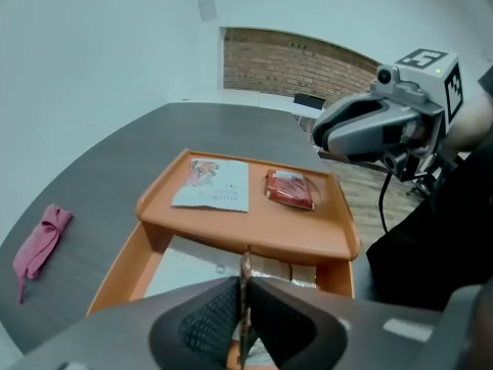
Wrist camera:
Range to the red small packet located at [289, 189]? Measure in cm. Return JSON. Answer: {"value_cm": 18.7}
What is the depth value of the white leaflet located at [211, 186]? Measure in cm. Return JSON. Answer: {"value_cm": 17.8}
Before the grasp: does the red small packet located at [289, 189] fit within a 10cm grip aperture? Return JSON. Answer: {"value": true}
